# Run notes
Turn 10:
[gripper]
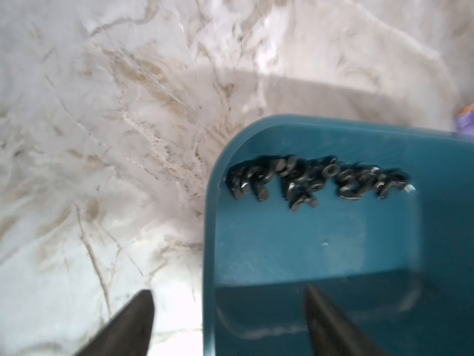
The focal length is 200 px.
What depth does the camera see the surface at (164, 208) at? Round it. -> Roughly 15 centimetres from the viewpoint.
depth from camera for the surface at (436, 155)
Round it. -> 17 centimetres.
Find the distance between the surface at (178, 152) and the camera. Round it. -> Roughly 16 centimetres.
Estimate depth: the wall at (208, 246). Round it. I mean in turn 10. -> It's roughly 9 centimetres from the lens.
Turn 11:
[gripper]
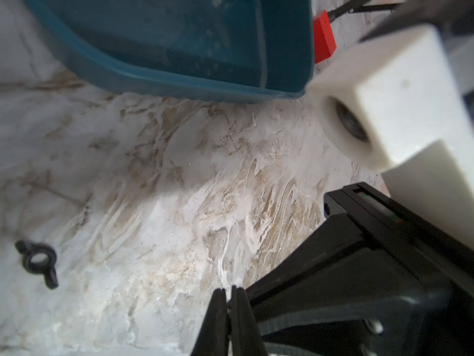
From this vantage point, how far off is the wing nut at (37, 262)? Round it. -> About 12 centimetres.
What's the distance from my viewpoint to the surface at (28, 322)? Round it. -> That's 12 centimetres.
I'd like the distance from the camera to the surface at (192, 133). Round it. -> 20 centimetres.
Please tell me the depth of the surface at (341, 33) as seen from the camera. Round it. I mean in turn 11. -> It's about 43 centimetres away.
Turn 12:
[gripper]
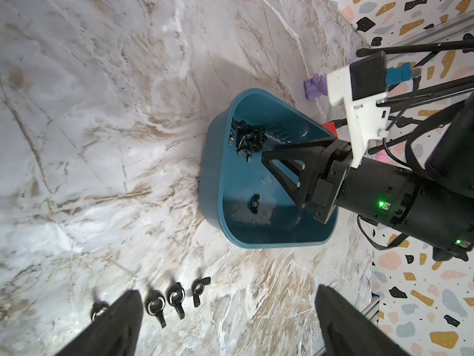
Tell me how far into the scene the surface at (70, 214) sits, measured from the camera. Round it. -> The surface at (70, 214) sits about 17 centimetres away.
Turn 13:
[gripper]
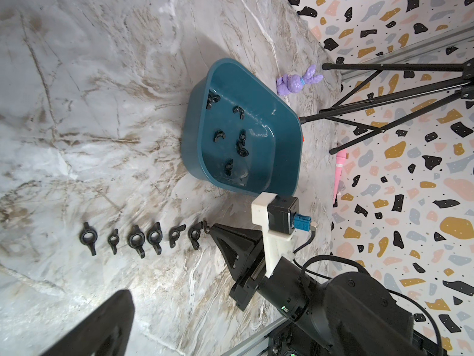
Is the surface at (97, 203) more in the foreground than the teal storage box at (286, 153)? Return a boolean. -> True
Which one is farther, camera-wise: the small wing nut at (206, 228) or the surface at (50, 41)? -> That's the small wing nut at (206, 228).
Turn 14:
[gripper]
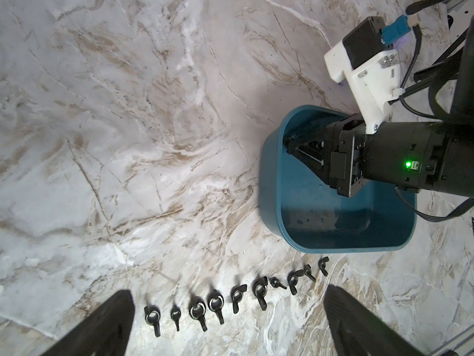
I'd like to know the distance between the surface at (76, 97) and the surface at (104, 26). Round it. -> 8 centimetres
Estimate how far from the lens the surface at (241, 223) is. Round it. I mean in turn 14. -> The camera is 27 centimetres from the surface at (241, 223).
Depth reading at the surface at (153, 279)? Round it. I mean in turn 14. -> Approximately 22 centimetres.
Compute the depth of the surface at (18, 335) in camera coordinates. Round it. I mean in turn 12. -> Somewhere near 15 centimetres.
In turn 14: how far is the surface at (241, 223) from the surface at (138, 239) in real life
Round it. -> Close to 13 centimetres.
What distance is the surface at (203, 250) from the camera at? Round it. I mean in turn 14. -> About 25 centimetres.
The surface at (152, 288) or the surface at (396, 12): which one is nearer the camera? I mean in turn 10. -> The surface at (152, 288) is nearer the lens.
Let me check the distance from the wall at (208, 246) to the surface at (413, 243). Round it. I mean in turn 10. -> Just about 23 centimetres.
